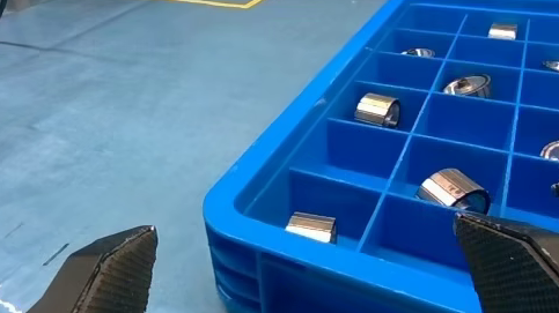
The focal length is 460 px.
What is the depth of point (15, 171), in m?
0.314
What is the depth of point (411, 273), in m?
0.149
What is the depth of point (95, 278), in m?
0.077
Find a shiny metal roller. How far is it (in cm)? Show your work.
Pixel: (448, 187)
Edge pixels: (427, 180), (489, 200)
Span in the image = √((489 − 427)² + (200 − 180)²) = 65 px
Actual span ≈ 3.1 cm
Distance from the camera = focal length × actual span ÷ span in the image = 460 × 3.1 ÷ 65 = 21.9 cm
